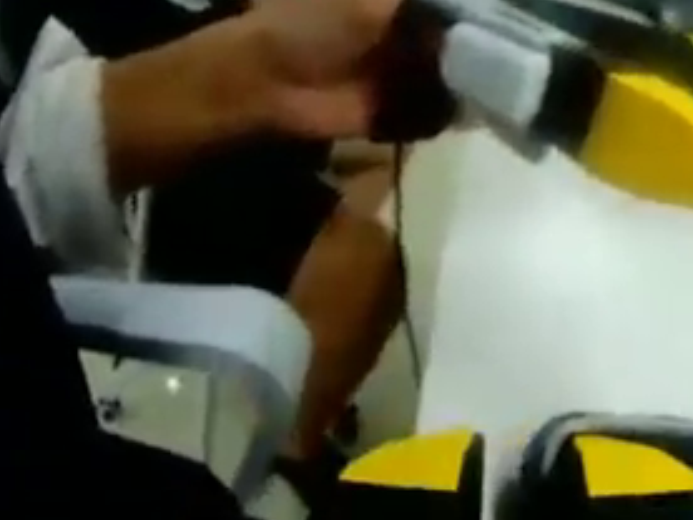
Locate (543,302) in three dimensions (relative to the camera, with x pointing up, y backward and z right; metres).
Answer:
(-0.017, -0.190, 0.073)

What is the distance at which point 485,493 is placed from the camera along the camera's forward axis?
124 millimetres

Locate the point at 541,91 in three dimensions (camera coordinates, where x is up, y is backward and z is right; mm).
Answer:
(41, -118, 46)

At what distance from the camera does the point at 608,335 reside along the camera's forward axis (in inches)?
6.73

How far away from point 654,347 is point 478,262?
8.1 centimetres

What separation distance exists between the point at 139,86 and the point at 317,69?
0.278 ft

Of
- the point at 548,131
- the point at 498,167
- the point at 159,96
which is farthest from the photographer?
the point at 498,167

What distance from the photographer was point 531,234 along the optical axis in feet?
0.76

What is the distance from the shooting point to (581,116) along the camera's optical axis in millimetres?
111

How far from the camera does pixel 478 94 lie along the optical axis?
0.13 m

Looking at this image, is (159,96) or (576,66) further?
(159,96)

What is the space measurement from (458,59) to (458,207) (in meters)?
0.13

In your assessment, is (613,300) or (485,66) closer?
(485,66)

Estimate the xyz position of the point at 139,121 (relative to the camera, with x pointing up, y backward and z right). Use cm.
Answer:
(5.7, -22.2, -9.6)

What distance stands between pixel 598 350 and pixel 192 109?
18.9 cm

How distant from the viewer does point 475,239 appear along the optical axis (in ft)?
0.76

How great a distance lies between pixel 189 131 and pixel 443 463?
0.18 meters

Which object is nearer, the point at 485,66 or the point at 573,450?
the point at 573,450

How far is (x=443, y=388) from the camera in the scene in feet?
0.53

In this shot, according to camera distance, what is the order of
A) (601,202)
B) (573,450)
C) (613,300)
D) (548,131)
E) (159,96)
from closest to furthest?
(573,450) < (548,131) < (613,300) < (159,96) < (601,202)

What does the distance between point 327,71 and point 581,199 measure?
150 millimetres

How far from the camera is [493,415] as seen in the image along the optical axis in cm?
14.9

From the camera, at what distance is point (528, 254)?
219mm
